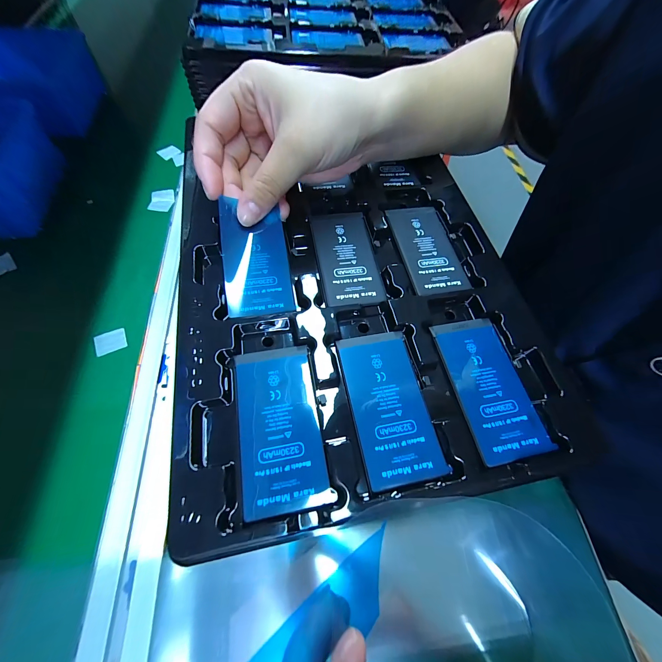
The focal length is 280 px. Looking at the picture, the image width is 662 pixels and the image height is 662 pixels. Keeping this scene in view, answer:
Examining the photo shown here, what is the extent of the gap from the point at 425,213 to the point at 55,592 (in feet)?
1.20

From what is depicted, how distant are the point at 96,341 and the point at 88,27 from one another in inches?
61.32

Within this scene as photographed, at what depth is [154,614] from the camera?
0.17 meters

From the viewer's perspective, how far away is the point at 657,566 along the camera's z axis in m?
0.18

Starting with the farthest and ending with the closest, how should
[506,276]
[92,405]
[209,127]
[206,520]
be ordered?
[92,405] > [506,276] > [209,127] > [206,520]

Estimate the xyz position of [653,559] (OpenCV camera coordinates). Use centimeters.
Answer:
(20.2, 14.3, 17.7)

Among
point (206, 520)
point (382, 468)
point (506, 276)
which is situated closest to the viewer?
point (206, 520)

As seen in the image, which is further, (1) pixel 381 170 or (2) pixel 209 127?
(1) pixel 381 170

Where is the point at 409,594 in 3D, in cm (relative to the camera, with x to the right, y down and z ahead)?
(5.5, 18.6, 20.1)

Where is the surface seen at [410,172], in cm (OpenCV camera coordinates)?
(7.2, -14.3, 25.6)

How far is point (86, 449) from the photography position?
0.21m

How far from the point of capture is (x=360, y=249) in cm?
21.2

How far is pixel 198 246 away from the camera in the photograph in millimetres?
195

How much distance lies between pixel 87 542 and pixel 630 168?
0.41 metres

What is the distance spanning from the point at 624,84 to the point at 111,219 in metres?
0.52

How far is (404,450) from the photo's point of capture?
152 mm

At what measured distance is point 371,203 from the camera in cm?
22.7

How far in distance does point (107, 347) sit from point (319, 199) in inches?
8.71

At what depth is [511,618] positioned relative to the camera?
18.6 cm

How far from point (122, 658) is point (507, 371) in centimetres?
28.6

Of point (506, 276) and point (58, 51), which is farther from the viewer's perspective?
point (58, 51)

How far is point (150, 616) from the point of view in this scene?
172 millimetres

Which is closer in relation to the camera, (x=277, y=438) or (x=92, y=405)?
(x=277, y=438)
